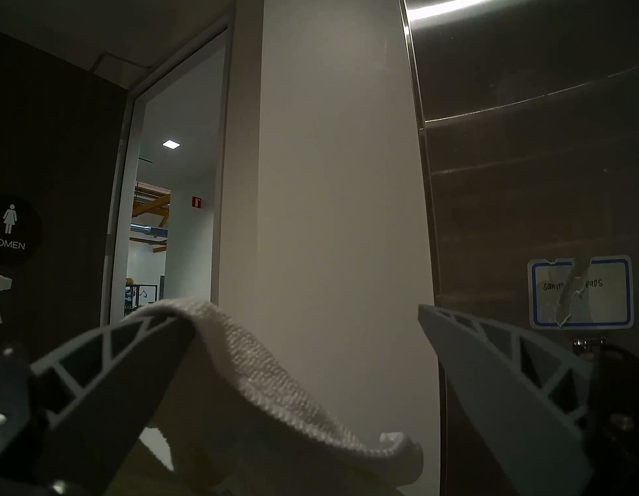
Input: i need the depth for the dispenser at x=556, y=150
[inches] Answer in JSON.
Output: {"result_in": 10}
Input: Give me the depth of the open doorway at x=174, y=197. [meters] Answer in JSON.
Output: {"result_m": 4.04}
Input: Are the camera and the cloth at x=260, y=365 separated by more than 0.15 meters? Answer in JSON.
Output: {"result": false}
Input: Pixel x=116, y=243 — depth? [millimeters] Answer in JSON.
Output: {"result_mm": 1568}
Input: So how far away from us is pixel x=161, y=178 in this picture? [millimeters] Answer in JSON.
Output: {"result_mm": 3749}
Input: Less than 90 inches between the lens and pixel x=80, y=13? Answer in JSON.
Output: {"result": true}
